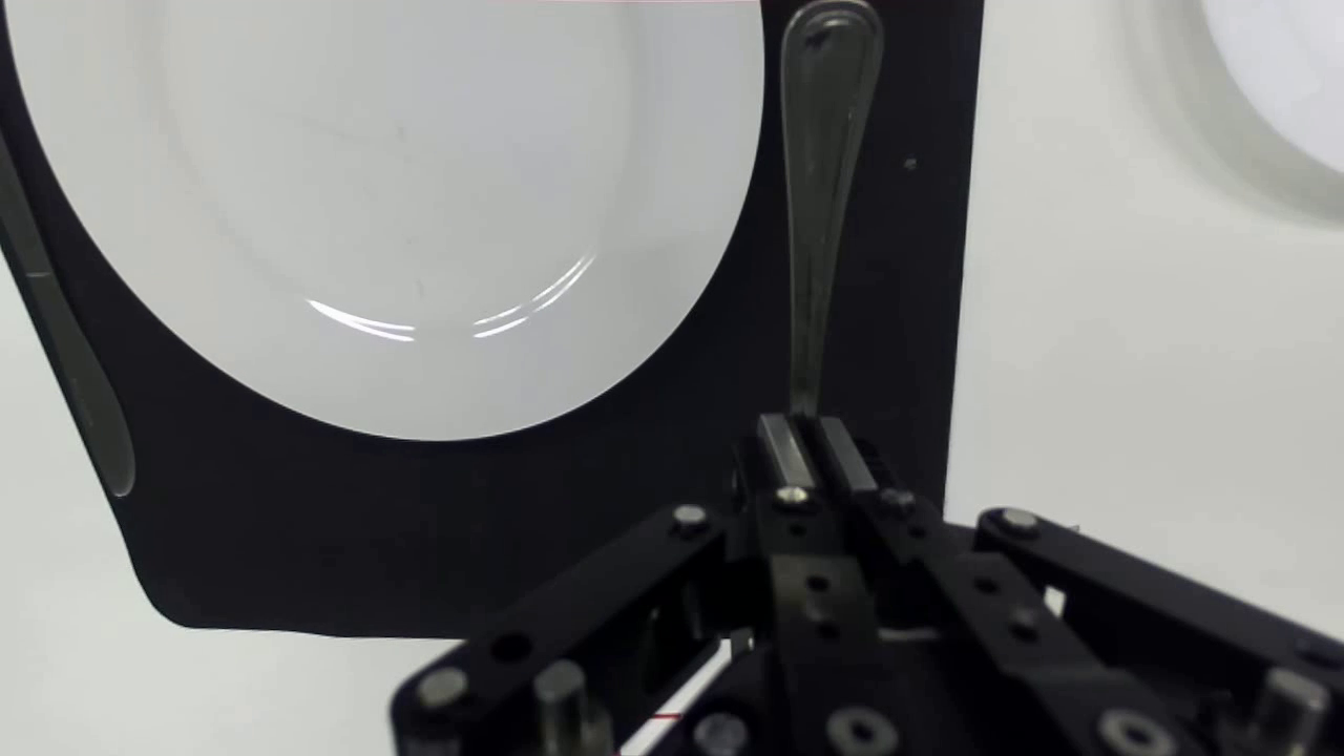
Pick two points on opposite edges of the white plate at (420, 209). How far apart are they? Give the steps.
True size ≈ 23.2 cm
Edges: (80, 220), (735, 220)
Apparent size = 735 − 80 = 655 px
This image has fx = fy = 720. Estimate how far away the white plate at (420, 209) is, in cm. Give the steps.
Depth = focal length × true size ÷ apparent size = 720 × 23.2 ÷ 655 = 25.5 cm
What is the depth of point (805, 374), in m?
0.169
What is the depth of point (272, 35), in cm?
24.0
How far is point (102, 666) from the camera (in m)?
0.380
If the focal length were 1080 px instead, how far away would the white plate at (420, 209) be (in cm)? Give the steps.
Depth = focal length × true size ÷ apparent size = 1080 × 23.2 ÷ 655 = 38.3 cm
